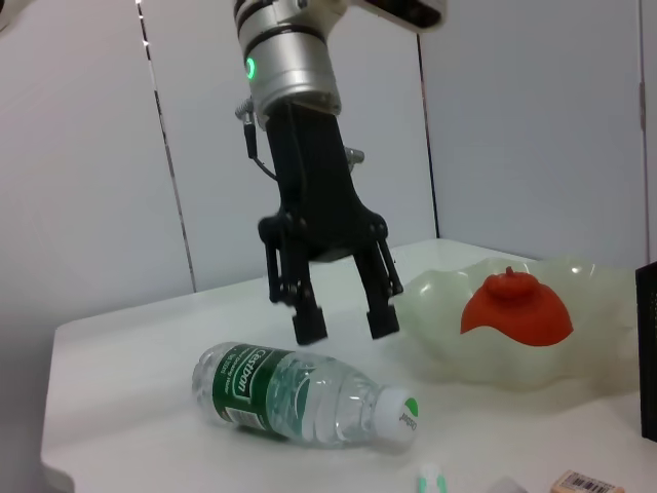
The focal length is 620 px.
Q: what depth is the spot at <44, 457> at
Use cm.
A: ~47.6 cm
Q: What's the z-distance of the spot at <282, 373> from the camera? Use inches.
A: ~17.2 in
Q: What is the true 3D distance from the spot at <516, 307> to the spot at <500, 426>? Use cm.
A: ~11.4 cm
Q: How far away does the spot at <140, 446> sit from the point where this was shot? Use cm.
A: ~47.2 cm
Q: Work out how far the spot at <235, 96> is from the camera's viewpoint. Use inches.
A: ~35.3 in
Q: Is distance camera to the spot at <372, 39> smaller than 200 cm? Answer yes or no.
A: Yes
